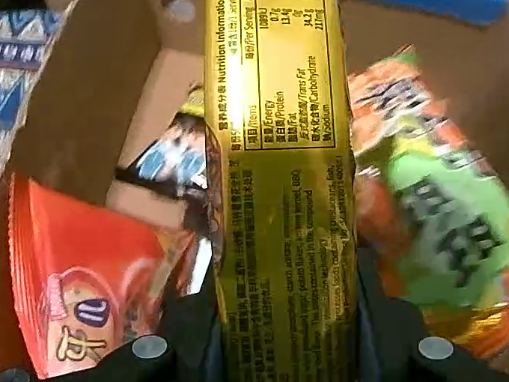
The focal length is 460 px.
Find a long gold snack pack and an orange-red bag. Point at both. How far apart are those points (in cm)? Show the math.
Long gold snack pack: pixel (281, 165), depth ≈ 9.2 cm
Orange-red bag: pixel (93, 273), depth ≈ 17.7 cm
Offset across the image ≈ 9.6 cm
Depth offset = 17.7 − 9.2 = 8.5 cm
Distance = √(offset across the image² + depth offset²) = √(9.6² + 8.5²) = 12.8 cm
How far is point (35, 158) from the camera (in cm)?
19.0
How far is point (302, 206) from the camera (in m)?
0.092
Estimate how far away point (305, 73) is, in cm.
9.5
